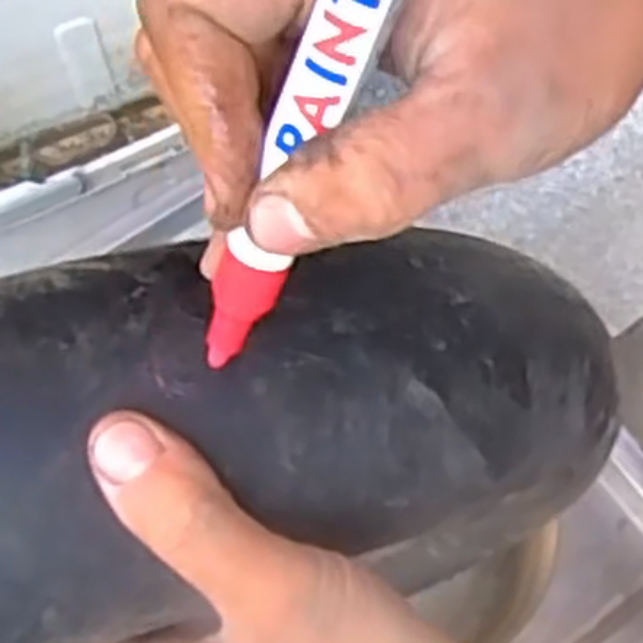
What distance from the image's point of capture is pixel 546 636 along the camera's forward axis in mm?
611

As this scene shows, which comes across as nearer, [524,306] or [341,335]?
[341,335]

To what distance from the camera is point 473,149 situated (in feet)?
0.702

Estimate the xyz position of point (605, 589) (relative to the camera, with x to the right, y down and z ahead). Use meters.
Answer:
(0.154, 0.145, 0.621)

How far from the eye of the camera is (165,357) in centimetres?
27.0

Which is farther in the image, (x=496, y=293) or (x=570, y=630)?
(x=570, y=630)

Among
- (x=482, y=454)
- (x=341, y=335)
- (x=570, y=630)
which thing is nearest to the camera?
(x=341, y=335)

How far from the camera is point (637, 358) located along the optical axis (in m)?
1.438

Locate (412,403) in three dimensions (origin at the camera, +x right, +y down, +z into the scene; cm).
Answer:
(2.4, 2.1, 29.8)

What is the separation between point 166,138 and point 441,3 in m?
0.794

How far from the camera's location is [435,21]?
21.8cm

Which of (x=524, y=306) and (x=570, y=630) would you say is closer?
(x=524, y=306)

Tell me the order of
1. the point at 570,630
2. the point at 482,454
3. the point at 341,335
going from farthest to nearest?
the point at 570,630 → the point at 482,454 → the point at 341,335

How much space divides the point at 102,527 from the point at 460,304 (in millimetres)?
120

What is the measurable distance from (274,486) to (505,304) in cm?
10.0

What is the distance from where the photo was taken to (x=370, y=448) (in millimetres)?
291

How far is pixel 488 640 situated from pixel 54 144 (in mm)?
811

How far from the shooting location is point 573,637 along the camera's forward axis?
0.609m

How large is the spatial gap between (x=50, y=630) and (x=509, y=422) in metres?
0.140

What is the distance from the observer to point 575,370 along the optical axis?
35.9 cm

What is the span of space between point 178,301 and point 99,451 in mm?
45

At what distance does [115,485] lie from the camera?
0.253 meters

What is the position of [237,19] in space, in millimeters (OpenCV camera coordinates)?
(-16, -58, 215)
